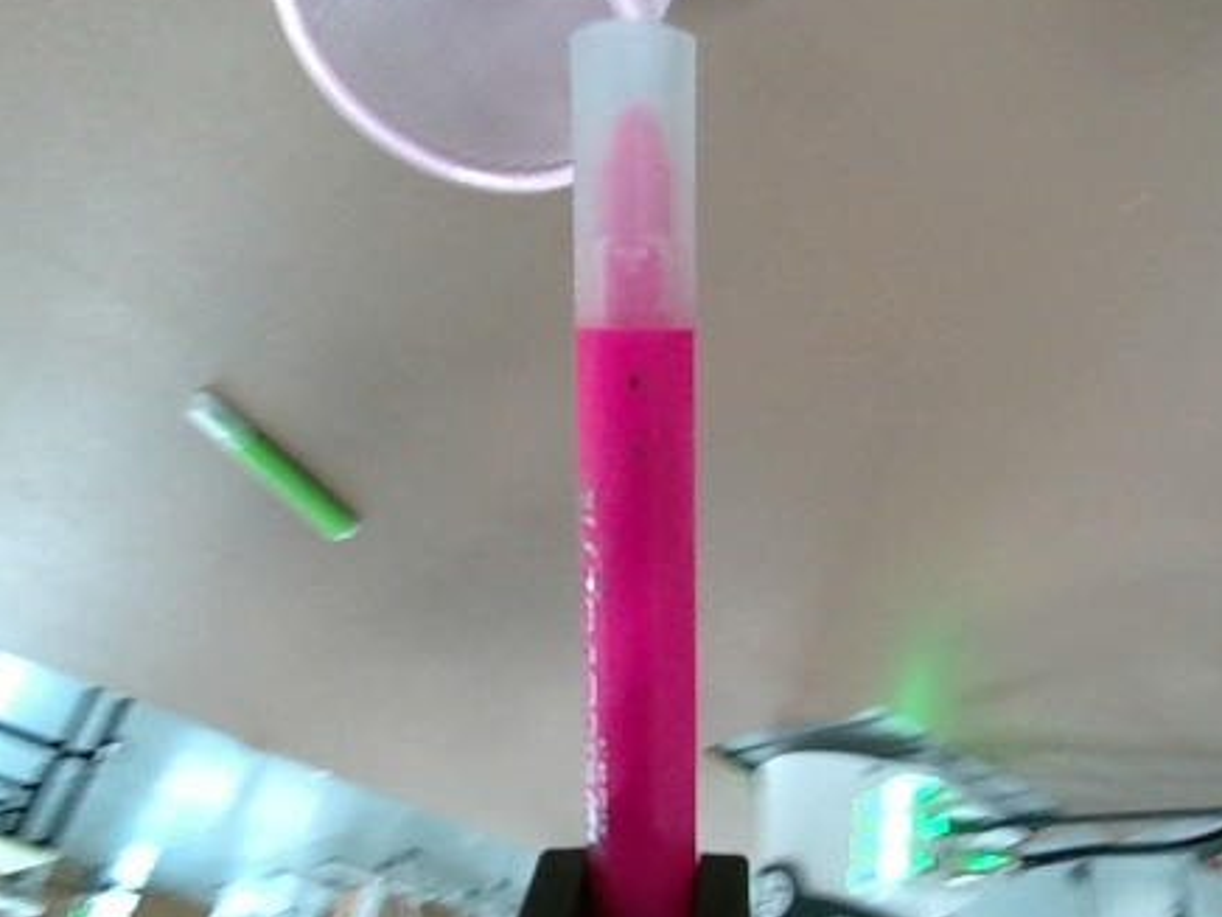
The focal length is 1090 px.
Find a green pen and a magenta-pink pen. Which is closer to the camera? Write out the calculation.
Green pen: at (239, 436), depth ~ 60.1 cm
Magenta-pink pen: at (632, 68), depth ~ 11.9 cm
Compare the depths: 11.9 < 60.1
Closer: magenta-pink pen
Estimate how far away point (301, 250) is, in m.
0.471
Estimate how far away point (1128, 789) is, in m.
0.791
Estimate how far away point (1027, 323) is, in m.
0.417
